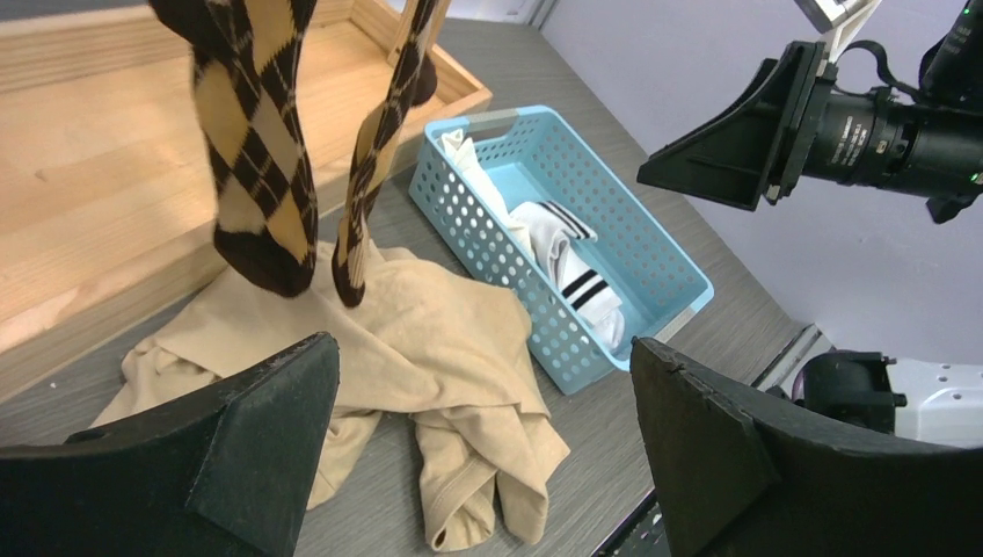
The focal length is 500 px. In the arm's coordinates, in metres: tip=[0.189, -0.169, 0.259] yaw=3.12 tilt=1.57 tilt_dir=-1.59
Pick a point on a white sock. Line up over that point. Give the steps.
White sock: pixel (554, 225)
Spot straight below the gripper: (320, 530)
Offset right in the picture ≈ 0.167 m
Offset up in the picture ≈ 0.303 m
Picture right, in the arm's axes = (cos(yaw), sin(yaw)) = (cos(3.12), sin(3.12)) = (-1.000, 0.022)
Picture up, in the arm's axes = (-sin(yaw), cos(yaw)) = (-0.022, -1.000)
Move = offset right × picture right + offset up × picture up = 0.167 × (-1.000, 0.022) + 0.303 × (-0.022, -1.000) = (-0.174, -0.299) m
Target = tip + move = (0.189, -0.169) + (-0.174, -0.299) = (0.015, -0.468) m
Length of the move = √((-0.174)² + (-0.299)²) = 0.346 m
Lined up before the move (within 0.02 m)? 0.346 ≥ 0.02, so no
